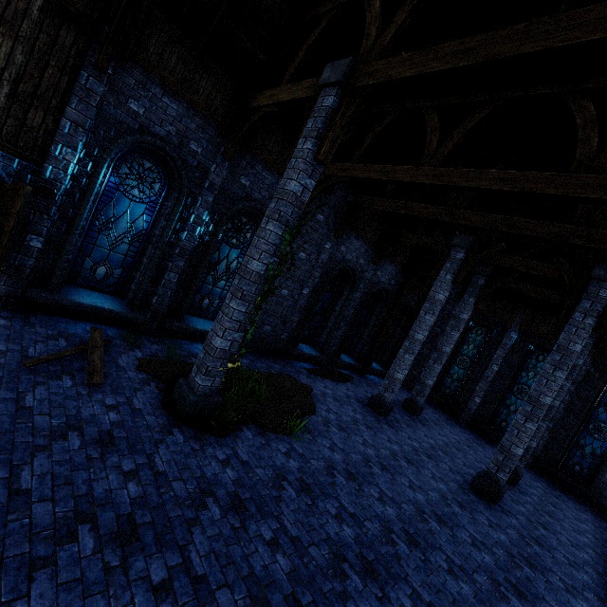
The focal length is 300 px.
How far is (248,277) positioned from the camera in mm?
5566

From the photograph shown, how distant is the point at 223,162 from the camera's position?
816 centimetres

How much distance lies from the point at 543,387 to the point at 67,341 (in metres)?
11.9

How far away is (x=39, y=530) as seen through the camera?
9.81 ft

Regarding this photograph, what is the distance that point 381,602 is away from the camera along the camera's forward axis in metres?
3.97

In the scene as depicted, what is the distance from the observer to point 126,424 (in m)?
4.90

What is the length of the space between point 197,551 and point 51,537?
57.9 inches

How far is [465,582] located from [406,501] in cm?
164

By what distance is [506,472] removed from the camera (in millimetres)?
8516

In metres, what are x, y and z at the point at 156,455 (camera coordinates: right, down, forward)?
(-2.21, 2.29, 4.57)

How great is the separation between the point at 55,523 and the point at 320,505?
12.2 feet

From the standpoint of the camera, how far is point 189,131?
7465mm

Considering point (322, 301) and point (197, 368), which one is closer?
point (197, 368)

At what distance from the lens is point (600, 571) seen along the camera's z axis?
25.1ft

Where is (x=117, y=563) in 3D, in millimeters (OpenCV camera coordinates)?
(-1858, 2595, 3025)

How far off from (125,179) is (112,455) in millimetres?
6231

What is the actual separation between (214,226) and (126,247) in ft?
7.66

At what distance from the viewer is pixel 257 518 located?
433 cm

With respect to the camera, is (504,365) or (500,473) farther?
(504,365)

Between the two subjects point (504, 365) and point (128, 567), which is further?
point (504, 365)

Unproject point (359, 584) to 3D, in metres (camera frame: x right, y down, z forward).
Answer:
(0.76, 3.78, 4.08)

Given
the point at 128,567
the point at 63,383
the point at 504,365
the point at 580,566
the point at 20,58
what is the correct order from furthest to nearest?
the point at 504,365, the point at 580,566, the point at 20,58, the point at 63,383, the point at 128,567

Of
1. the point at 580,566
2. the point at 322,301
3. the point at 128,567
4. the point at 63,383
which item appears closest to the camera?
the point at 128,567
